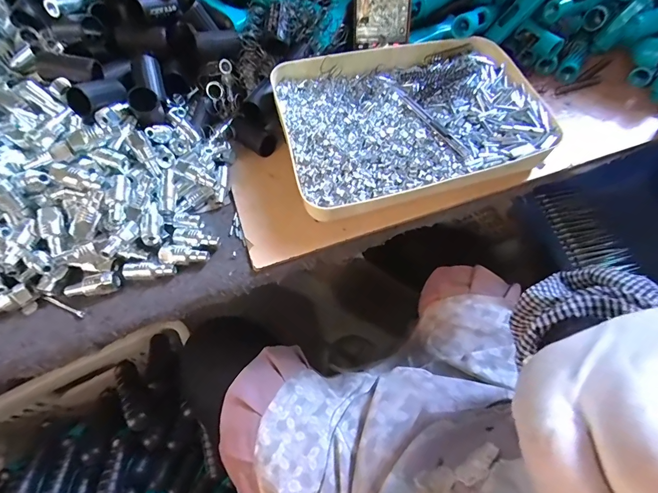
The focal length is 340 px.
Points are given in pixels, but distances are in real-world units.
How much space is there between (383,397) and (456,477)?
0.205m

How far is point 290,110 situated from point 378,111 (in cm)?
11.3

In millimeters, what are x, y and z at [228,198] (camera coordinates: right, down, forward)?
(-129, -62, 442)

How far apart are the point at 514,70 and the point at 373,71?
191 millimetres

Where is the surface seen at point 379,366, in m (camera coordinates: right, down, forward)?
(0.091, 0.216, 0.621)

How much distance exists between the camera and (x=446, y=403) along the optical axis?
1.366 ft

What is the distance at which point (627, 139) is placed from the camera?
52.1cm

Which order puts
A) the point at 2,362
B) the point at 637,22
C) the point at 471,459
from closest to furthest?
the point at 471,459 → the point at 2,362 → the point at 637,22

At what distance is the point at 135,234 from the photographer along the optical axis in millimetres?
384

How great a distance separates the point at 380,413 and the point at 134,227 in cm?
36.6

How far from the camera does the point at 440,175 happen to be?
387 millimetres

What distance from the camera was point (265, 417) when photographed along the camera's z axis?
1.432 ft

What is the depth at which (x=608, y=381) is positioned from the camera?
0.333 ft

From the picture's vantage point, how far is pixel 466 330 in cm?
51.8

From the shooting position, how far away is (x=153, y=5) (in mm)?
466

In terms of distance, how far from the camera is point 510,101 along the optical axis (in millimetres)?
446

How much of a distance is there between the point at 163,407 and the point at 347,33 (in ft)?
2.076

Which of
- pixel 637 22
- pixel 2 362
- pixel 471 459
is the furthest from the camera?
pixel 637 22

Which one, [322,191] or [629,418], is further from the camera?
[322,191]

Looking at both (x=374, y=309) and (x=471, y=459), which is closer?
(x=471, y=459)

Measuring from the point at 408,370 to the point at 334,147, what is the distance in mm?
323

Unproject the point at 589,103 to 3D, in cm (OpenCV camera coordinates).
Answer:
(38.2, -21.0, 50.6)
